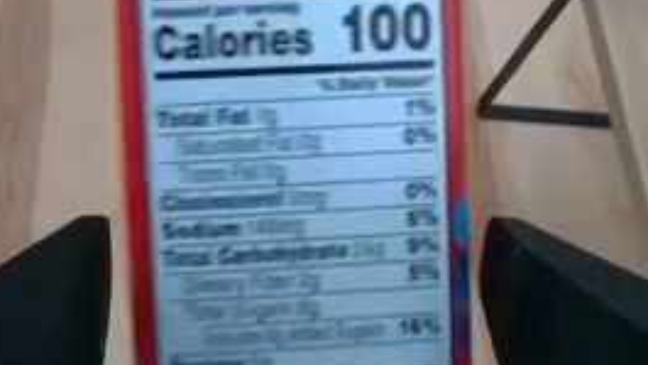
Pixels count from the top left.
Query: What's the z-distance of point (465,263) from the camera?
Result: approx. 4.2 inches
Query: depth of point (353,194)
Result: approx. 4.1 inches
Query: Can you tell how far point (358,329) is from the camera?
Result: approx. 4.1 inches
